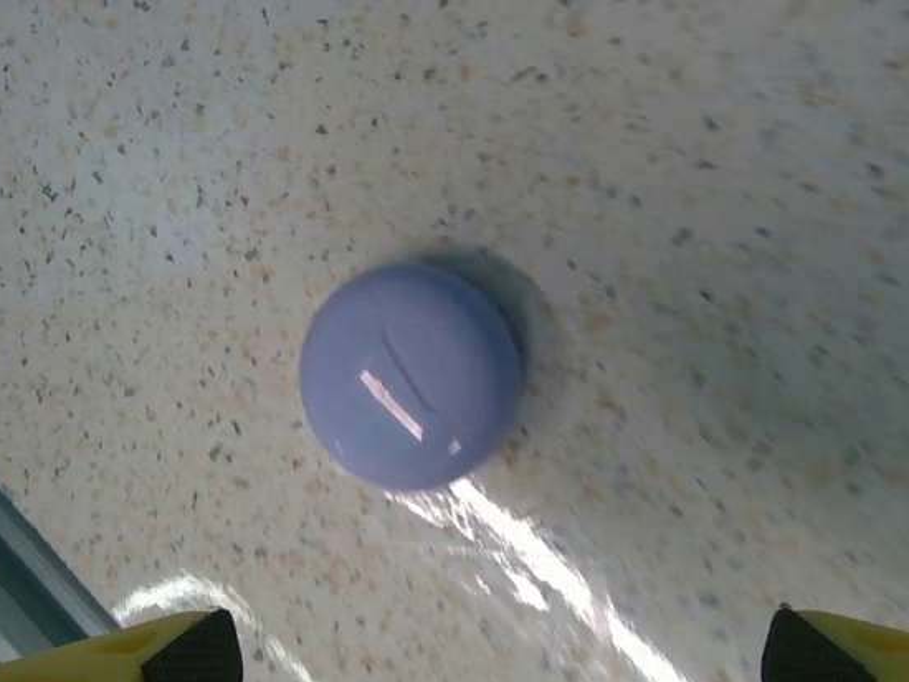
How should I move — left/right, up/down — so the gripper aims at the closed purple case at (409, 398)? Slide 2 centimeters left and 1 centimeter up.
how far ahead along the gripper direction is the closed purple case Approx. 5 centimeters.
